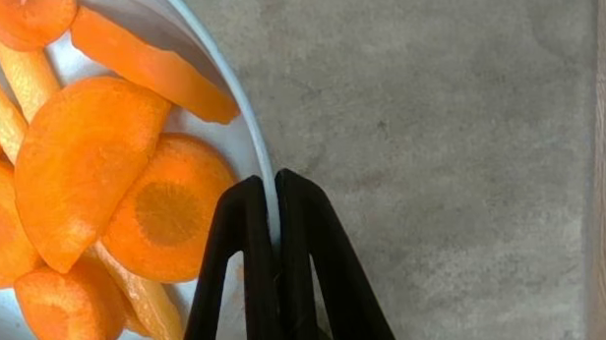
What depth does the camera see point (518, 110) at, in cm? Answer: Roughly 71.8cm.
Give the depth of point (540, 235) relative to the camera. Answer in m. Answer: That's 0.752m.
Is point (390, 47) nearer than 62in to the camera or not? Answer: yes
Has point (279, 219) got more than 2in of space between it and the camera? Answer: yes
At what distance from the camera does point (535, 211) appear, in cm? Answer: It's 74.6cm away.
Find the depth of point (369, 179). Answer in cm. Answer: Around 73.3cm.
